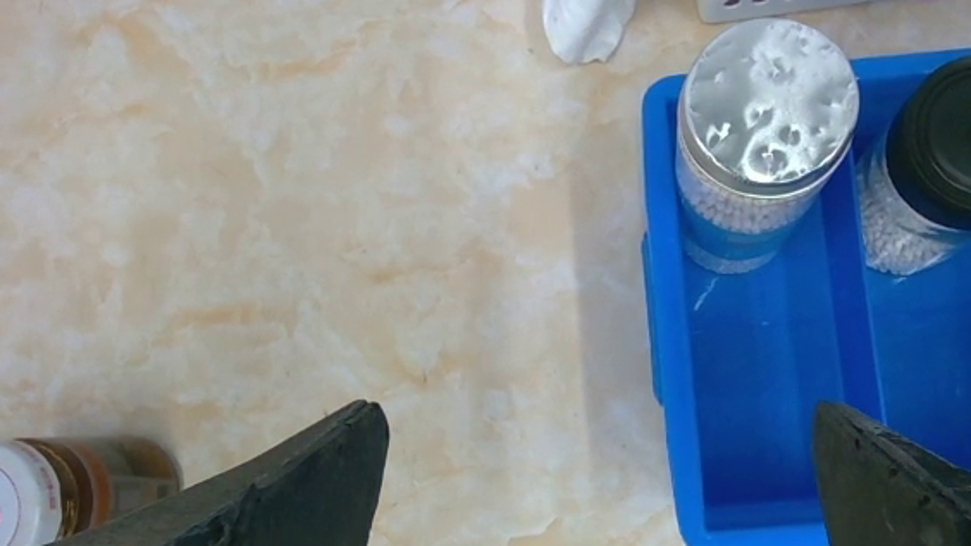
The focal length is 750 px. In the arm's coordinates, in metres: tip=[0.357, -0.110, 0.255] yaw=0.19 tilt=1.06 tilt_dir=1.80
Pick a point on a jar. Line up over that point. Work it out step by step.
Jar: at (768, 97)
Going straight down, the gripper lands at: (623, 446)
Gap right in the picture ≈ 0.050 m
Gap up in the picture ≈ 0.107 m
Picture right, in the arm's axes = (cos(yaw), sin(yaw)) = (cos(0.19), sin(0.19)) = (0.982, 0.189)
Picture up, in the arm's axes = (-sin(yaw), cos(yaw)) = (-0.189, 0.982)
Move = gap right × picture right + gap up × picture up = 0.050 × (0.982, 0.189) + 0.107 × (-0.189, 0.982) = (0.029, 0.115) m
Goal = tip + move = (0.357, -0.110) + (0.029, 0.115) = (0.386, 0.005) m
Length of the move = √(0.029² + 0.115²) = 0.119 m
Already lined up (within 0.02 m)? 0.119 ≥ 0.02, so no
